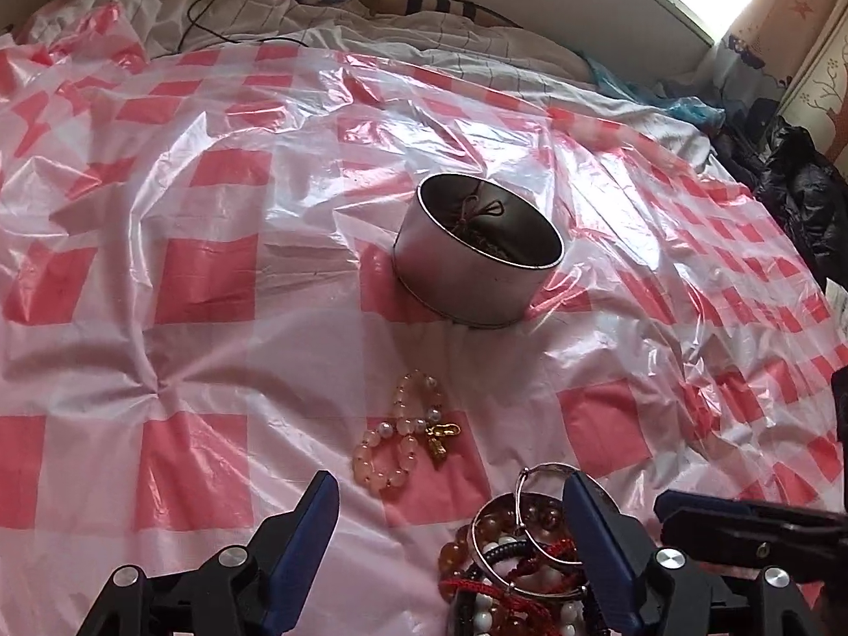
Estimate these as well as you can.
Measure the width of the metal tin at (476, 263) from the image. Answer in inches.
3.5 inches
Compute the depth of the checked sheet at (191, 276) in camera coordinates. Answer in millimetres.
178 millimetres
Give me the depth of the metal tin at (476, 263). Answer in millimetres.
204 millimetres
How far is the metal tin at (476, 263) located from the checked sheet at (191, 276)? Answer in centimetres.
15.5 centimetres
